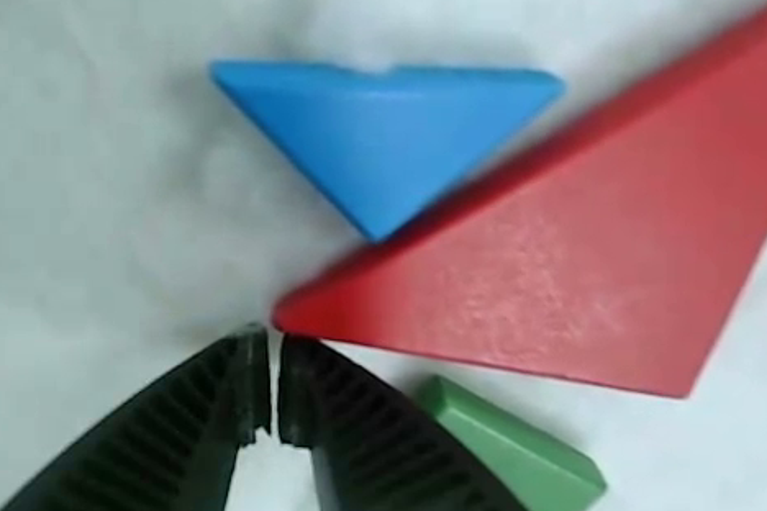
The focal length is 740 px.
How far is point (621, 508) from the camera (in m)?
0.140
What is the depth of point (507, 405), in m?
0.130
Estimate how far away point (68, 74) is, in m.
0.106
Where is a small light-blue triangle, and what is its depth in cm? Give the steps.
Position in the image: (385, 141)
Opposite edges: (381, 240), (386, 73)
Size in the image = √((386 − 381)² + (240 − 73)²) = 167 px
True size ≈ 2.4 cm
Distance from the camera = focal length × true size ÷ size in the image = 740 × 2.4 ÷ 167 = 10.6 cm
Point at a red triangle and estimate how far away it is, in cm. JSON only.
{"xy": [594, 261], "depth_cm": 11.1}
